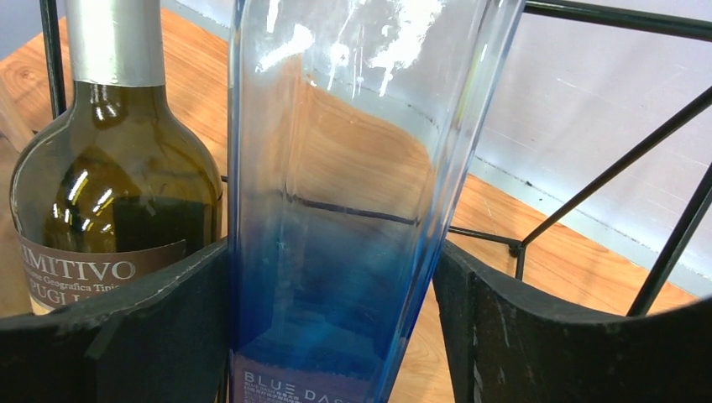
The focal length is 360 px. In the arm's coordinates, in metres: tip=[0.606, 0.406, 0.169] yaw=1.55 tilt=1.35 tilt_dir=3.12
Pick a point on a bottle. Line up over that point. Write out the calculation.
Bottle: at (117, 186)
Going straight down, the gripper lands at: (338, 243)
Offset right in the picture ~ -0.077 m
Offset up in the picture ~ 0.009 m
Picture right, in the arm's axes = (cos(yaw), sin(yaw)) = (cos(1.55), sin(1.55)) = (0.021, 1.000)
Picture up, in the arm's axes = (-sin(yaw), cos(yaw)) = (-1.000, 0.021)
Move = offset right * picture right + offset up * picture up = -0.077 * (0.021, 1.000) + 0.009 * (-1.000, 0.021) = (-0.011, -0.077) m
Target = tip + move = (0.606, 0.406) + (-0.011, -0.077) = (0.595, 0.329) m
Distance to move = sqrt((-0.011)**2 + (-0.077)**2) = 0.078 m
Lined up before moving (within 0.02 m)? 0.078 >= 0.02, so no
